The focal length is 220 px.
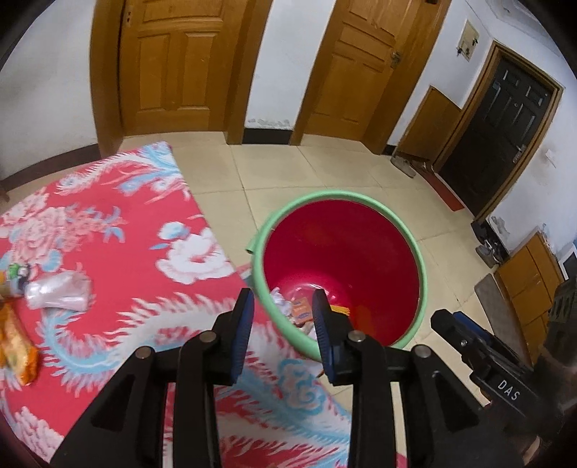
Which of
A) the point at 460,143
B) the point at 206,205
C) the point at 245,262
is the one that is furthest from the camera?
the point at 460,143

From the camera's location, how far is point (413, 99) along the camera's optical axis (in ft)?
4.70

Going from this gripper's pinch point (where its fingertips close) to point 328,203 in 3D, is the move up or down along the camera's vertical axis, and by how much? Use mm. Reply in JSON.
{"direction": "up", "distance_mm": 88}

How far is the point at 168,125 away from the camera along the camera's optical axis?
125.9 centimetres

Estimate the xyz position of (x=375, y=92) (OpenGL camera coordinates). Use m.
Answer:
(0.787, 1.284, -1.532)

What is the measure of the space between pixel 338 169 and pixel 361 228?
123.7 cm

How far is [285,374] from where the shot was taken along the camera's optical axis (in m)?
0.14

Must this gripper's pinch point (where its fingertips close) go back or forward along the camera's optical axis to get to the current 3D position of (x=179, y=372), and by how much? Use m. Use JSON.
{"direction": "back", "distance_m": 0.075}

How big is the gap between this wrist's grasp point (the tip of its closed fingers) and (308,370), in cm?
7.3

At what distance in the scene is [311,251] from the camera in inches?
16.54

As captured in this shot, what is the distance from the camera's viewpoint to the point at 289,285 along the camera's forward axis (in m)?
0.47

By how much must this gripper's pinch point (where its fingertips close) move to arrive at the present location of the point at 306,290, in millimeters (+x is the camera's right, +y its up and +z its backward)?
(46, -81, -352)

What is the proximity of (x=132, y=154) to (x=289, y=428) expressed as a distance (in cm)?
38.8

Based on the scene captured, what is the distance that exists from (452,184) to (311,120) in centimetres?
184.7

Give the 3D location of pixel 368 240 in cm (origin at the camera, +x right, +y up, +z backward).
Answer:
(14.2, -0.4, -36.6)

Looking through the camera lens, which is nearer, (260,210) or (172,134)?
(260,210)

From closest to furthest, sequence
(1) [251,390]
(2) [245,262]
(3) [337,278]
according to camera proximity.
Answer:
(1) [251,390] → (3) [337,278] → (2) [245,262]

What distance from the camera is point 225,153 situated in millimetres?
1284

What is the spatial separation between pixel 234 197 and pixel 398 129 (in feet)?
5.45

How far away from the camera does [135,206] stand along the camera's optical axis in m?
0.21

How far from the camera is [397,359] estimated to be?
67 millimetres

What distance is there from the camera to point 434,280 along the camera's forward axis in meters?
1.04

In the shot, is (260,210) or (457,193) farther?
(457,193)

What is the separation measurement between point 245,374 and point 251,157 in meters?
1.34

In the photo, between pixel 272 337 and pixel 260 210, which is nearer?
pixel 272 337

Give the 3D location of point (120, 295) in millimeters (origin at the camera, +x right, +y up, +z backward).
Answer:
(-142, -50, -147)

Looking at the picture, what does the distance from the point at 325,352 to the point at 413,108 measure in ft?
7.25
